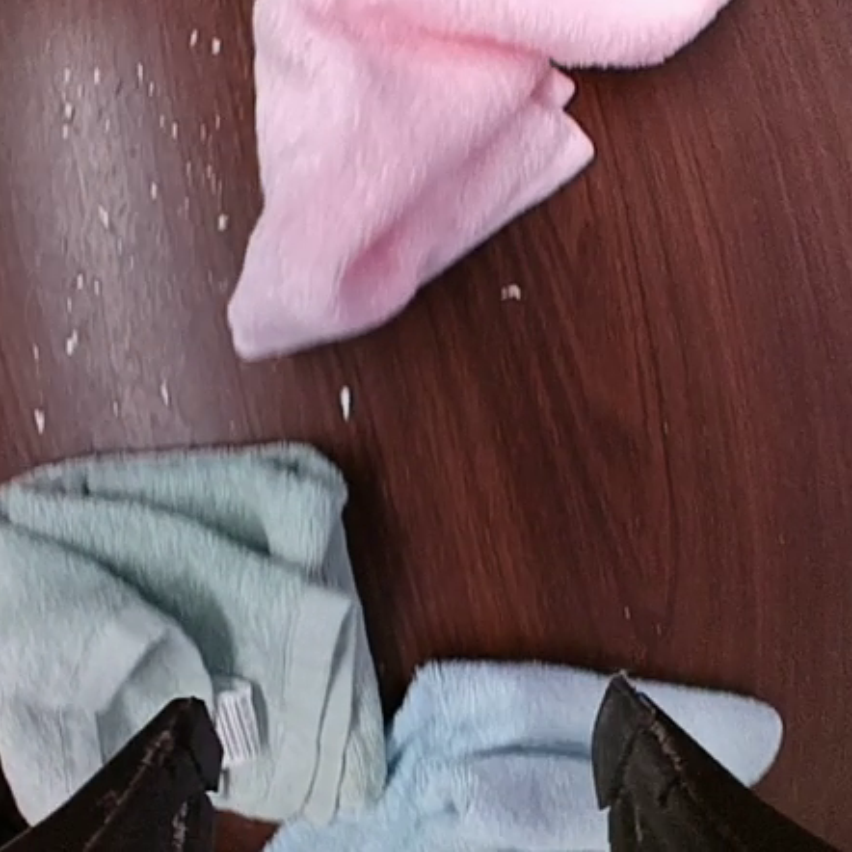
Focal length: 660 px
Operator: how far is the hand from the pink towel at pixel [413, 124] at the finger tips
Round it.
Robot: 0.14 m
